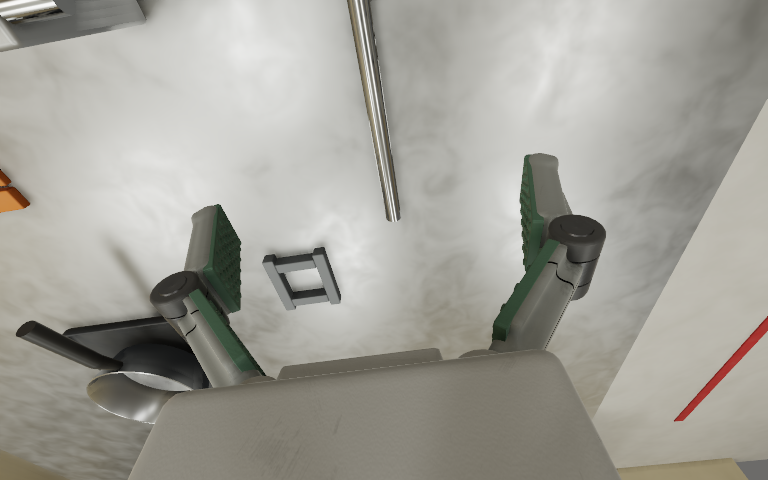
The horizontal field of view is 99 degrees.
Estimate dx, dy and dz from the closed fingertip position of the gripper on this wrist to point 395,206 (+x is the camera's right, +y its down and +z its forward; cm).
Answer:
(2.0, -2.3, 24.8)

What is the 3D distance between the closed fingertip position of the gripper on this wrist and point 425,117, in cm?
23.7

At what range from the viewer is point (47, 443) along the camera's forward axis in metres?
0.822

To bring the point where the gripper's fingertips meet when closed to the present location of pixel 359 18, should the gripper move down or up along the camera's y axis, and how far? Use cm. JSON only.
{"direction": "up", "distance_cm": 17.3}

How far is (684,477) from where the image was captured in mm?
3618

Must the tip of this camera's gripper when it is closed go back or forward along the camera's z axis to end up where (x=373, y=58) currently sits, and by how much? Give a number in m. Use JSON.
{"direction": "forward", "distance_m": 0.148}

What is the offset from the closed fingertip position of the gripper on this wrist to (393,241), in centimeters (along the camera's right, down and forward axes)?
(1.9, 2.1, 30.6)

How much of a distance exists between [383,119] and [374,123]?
0.40 inches

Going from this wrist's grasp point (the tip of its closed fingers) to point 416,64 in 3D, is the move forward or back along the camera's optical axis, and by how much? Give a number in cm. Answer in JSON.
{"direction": "forward", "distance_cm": 16.8}

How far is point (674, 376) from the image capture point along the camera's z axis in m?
2.505

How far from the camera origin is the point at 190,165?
382mm

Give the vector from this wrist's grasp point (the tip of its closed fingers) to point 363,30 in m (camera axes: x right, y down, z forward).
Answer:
(-0.012, -0.166, 0.132)

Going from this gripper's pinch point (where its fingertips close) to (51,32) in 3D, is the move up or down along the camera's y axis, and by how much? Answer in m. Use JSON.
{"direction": "up", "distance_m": 0.111}

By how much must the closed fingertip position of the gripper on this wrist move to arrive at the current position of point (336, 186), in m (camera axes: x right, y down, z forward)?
(-0.053, -0.048, 0.249)

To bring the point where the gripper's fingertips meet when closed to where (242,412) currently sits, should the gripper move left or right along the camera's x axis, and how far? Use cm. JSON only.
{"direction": "left", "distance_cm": 2.0}

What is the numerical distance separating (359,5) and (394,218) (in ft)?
0.727

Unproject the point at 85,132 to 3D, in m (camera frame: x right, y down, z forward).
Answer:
(-0.322, -0.116, 0.354)

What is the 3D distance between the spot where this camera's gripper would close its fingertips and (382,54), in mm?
229

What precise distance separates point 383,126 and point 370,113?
0.019 meters

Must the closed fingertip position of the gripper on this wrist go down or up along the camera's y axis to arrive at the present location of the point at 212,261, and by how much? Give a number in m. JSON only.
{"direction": "down", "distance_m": 0.026}
